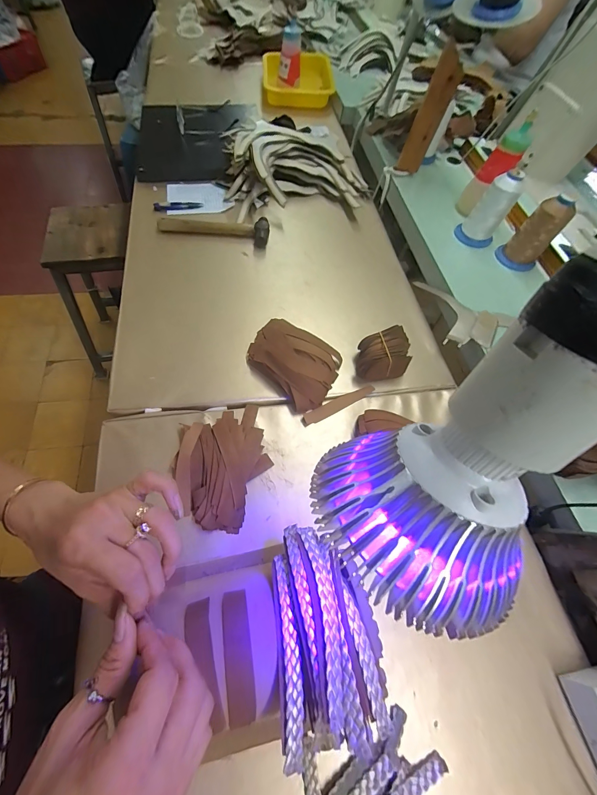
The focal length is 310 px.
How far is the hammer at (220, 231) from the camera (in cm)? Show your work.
Edges: (157, 231), (269, 231)
Real size across the view ≈ 22.2 cm
Size in pixels = 269 − 157 = 112 px
Distance from the camera = focal length × real size ÷ size in pixels = 310 × 22.2 ÷ 112 = 61.4 cm
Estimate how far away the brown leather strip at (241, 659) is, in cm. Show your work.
Edges: (233, 591), (243, 726)
Real size across the view ≈ 10.6 cm
Size in pixels = √((243 − 233)² + (726 − 591)²) = 135 px
Distance from the camera = focal length × real size ÷ size in pixels = 310 × 10.6 ÷ 135 = 24.3 cm
